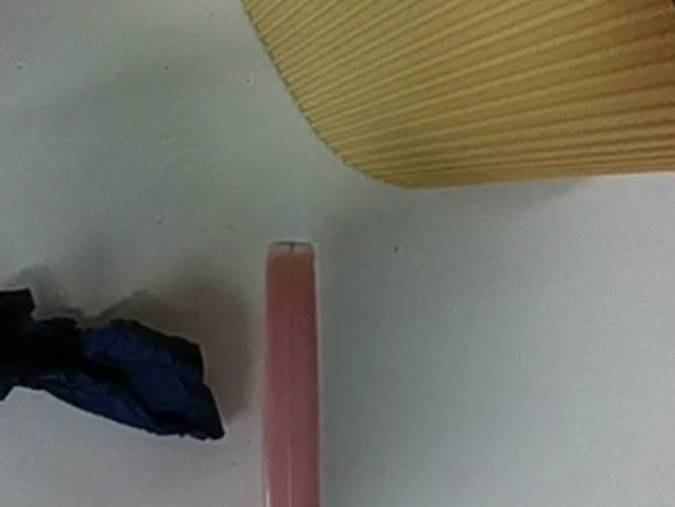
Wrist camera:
**Which has more distance from the camera: the pink hand brush at column 292, row 450 or point column 602, row 169?**
Point column 602, row 169

**So which is further, point column 117, row 362 or point column 247, row 93?**
Point column 247, row 93

**Is the gap between the camera and point column 327, row 493 smaller than 57 cm? (yes/no)**
Yes

**Measure the straight-line distance from point column 548, row 253 to point column 140, row 483.**
19.6 cm

**Estimate depth: point column 413, row 214.**
26.6 cm

**50 cm — is point column 140, row 483 closer than that to the camera? (yes/no)**
Yes

